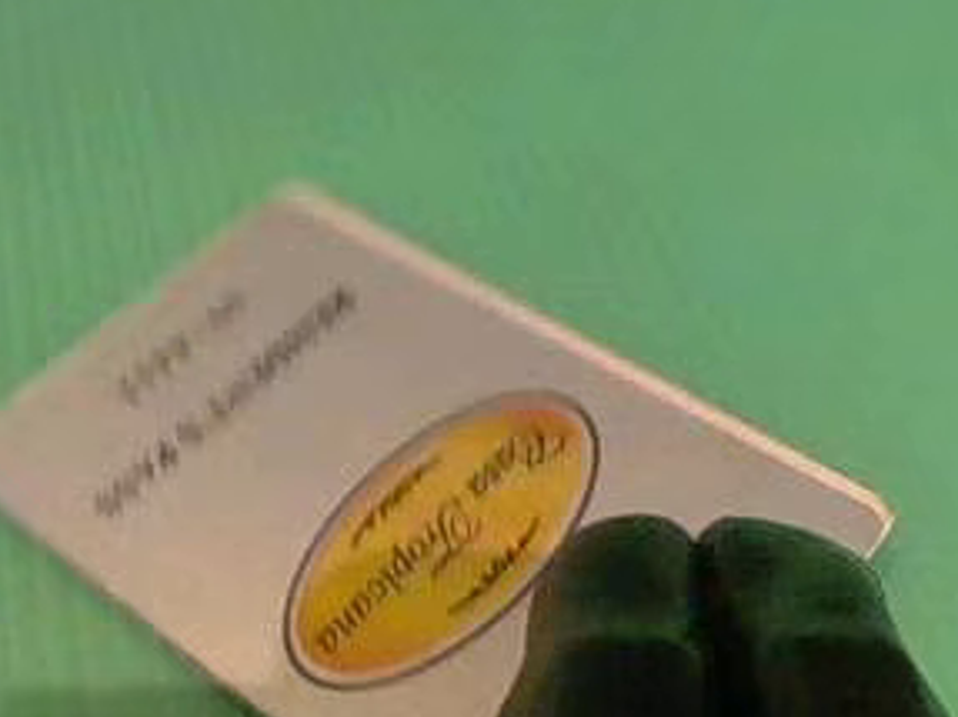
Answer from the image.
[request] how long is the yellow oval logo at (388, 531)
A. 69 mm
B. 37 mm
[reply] B
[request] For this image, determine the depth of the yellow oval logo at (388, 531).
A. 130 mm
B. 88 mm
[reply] A
